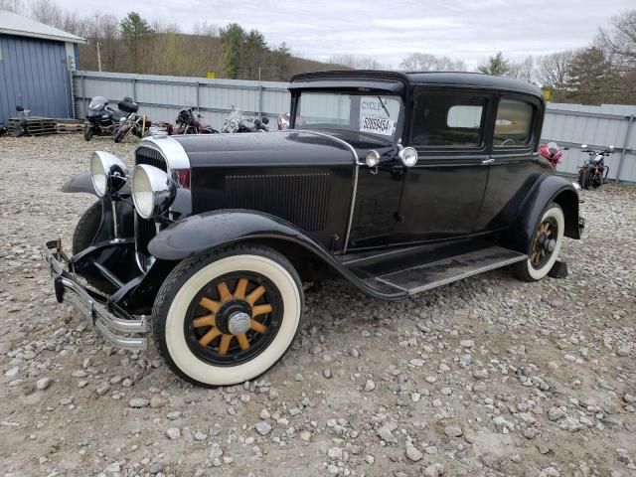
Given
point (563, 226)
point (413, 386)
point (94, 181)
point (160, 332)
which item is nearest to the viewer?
point (160, 332)

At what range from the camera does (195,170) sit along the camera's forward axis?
2797mm

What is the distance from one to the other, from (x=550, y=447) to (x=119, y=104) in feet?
43.8

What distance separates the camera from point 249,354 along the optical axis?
2.79 meters

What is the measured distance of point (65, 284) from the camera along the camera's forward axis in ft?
9.35

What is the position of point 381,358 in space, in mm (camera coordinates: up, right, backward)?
(-804, 424, -3182)

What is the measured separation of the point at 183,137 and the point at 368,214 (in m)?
1.40

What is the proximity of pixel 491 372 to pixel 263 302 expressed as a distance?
5.14 feet

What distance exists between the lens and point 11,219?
5645 mm

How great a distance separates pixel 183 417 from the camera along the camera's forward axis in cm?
250

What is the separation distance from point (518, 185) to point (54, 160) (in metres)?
9.40

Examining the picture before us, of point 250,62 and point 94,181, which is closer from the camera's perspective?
point 94,181

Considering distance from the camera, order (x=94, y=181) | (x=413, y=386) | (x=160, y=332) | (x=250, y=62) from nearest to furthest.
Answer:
(x=160, y=332) < (x=413, y=386) < (x=94, y=181) < (x=250, y=62)

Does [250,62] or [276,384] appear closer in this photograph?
[276,384]

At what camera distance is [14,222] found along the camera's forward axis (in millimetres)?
5535

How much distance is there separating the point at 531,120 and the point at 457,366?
2.58 meters

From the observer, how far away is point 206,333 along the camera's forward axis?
2652mm

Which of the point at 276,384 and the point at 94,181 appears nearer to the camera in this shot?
the point at 276,384

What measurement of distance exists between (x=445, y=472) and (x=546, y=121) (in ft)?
34.8

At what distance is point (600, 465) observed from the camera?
2338 mm

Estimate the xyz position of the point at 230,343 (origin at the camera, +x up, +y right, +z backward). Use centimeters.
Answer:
(-61, -51, -274)

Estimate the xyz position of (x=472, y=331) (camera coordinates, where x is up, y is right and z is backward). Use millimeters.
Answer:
(-710, 1181, -3621)

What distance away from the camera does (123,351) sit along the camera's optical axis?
3.05 m
